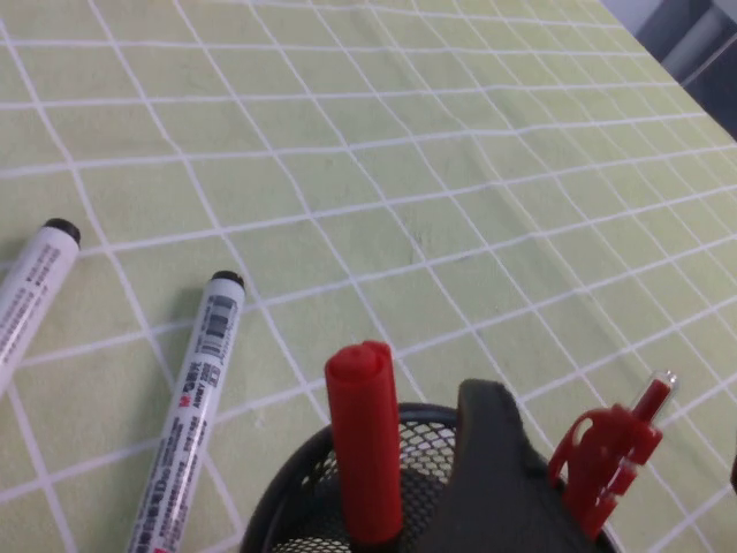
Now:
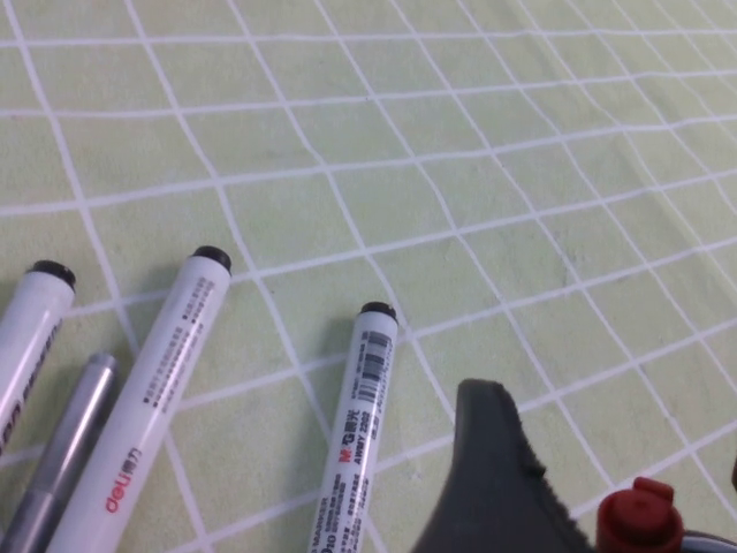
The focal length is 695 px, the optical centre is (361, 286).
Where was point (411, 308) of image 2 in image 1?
[263, 281]
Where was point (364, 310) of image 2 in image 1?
[213, 278]
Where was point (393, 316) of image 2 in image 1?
[240, 283]
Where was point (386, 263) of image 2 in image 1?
[240, 241]
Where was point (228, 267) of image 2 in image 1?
[77, 239]
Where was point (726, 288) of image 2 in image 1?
[560, 268]
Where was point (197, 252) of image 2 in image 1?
[46, 224]
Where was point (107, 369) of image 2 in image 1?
out of view
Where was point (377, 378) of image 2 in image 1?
[220, 335]
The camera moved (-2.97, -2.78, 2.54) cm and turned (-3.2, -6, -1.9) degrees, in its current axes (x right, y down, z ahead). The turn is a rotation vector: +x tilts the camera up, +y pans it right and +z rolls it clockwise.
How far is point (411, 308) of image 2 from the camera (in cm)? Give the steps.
Same point in image 1: (263, 281)
Lens distortion: small
Corrected for the turn = (263, 281) rotated by (3.2, 6, 1.9) degrees = (337, 240)
Parallax in x = 337 - 411 = -74 px
Pixels from centre = 337 - 361 = -24 px
Depth = (focal length * move right - pixels from centre * move ahead) / parallax = (695 * (-2.97) - (-24) * 2.54) / (-74) = (-2064.15 - (-60.96)) / (-74) = -2003.19 / (-74) = 27.1 cm
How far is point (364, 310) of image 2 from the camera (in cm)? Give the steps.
Same point in image 1: (213, 278)
Lens distortion: small
Corrected for the turn = (213, 278) rotated by (3.2, 6, 1.9) degrees = (288, 236)
Parallax in x = 288 - 364 = -76 px
Pixels from centre = 288 - 361 = -73 px
Depth = (focal length * move right - pixels from centre * move ahead) / parallax = (695 * (-2.97) - (-73) * 2.54) / (-76) = (-2064.15 - (-185.42)) / (-76) = -1878.73 / (-76) = 24.7 cm
